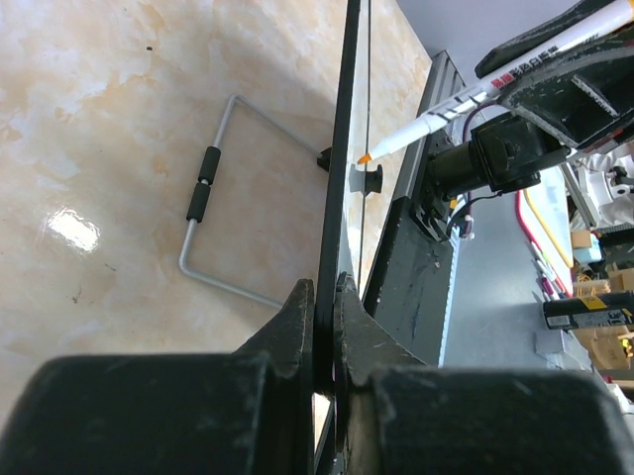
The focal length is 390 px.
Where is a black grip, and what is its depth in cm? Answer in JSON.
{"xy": [201, 192], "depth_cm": 26.1}
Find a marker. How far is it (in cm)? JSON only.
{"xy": [454, 106], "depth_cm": 17.3}
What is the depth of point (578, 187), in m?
1.284
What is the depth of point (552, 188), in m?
1.017
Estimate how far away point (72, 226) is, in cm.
20.3
